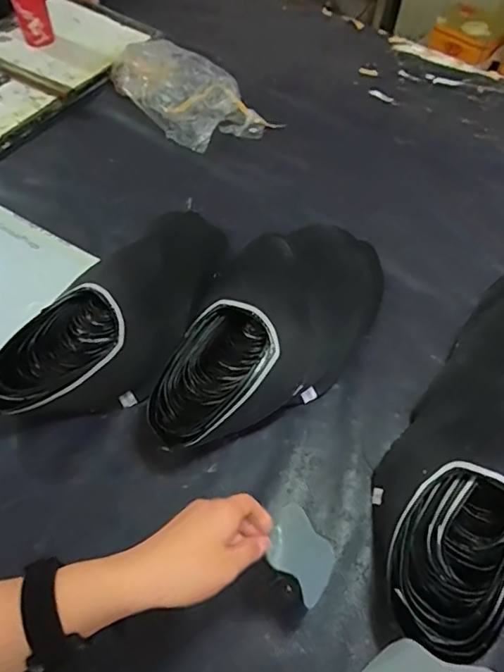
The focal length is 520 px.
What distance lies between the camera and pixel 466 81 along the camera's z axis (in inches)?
39.51

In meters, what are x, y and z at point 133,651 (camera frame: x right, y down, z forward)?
(-0.110, 0.294, 0.480)

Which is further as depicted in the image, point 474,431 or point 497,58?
point 497,58

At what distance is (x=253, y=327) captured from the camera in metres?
0.574

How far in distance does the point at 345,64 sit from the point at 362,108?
120 mm

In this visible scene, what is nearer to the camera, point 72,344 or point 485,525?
point 485,525

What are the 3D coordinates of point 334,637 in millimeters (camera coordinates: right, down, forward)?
(75, 275, 471)

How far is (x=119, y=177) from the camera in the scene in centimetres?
83.1

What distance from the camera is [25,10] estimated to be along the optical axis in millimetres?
917

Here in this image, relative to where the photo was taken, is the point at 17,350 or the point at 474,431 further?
the point at 17,350

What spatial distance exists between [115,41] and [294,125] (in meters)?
0.428

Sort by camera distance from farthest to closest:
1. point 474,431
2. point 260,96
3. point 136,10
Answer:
1. point 136,10
2. point 260,96
3. point 474,431

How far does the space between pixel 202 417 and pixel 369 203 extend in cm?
49.3

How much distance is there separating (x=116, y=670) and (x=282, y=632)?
155 mm

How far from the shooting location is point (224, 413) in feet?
1.721

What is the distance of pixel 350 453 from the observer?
0.574 metres

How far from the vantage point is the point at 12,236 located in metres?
0.738

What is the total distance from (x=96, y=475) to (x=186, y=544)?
0.222m

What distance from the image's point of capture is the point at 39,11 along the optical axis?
933 millimetres

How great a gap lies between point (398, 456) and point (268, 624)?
0.203 meters

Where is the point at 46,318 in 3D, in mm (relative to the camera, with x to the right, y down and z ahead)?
(-234, -20, 585)

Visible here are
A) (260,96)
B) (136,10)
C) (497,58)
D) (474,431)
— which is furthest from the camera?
(497,58)

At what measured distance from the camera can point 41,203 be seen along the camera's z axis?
2.644ft
